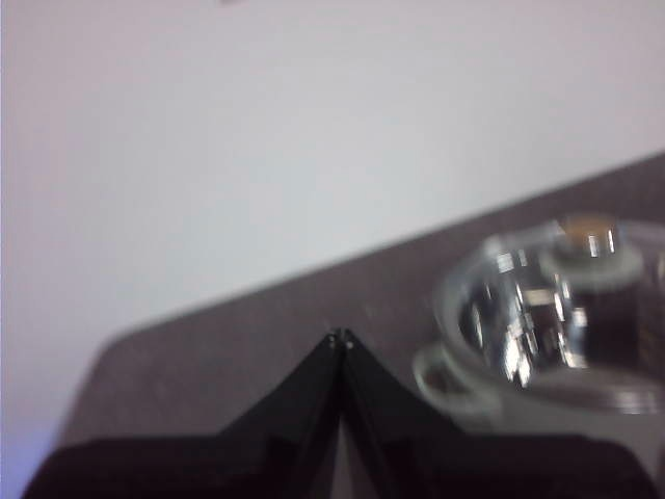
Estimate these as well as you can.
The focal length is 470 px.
[request] If you measured straight from the point at (x=384, y=82) to the steamer at (x=550, y=312) with a ruler, what would you get? Reply in plain English.
[reply] Straight-line distance, the point at (x=384, y=82) to the steamer at (x=550, y=312): 47.3 cm.
[request] is the steamer at (x=550, y=312) behind the point at (x=392, y=38) depth-wise
[reply] nope
[request] Work out which of the point at (x=388, y=115) and the point at (x=615, y=363) is closer to the camera. Answer in a sentence.
[reply] Of the point at (x=388, y=115) and the point at (x=615, y=363), the shallower in depth is the point at (x=615, y=363).
[request] Out of the point at (x=118, y=156) and the point at (x=546, y=197), which one is the farther away? Answer in a sentence.
[reply] Of the pair the point at (x=118, y=156) and the point at (x=546, y=197), the one farther out is the point at (x=546, y=197).
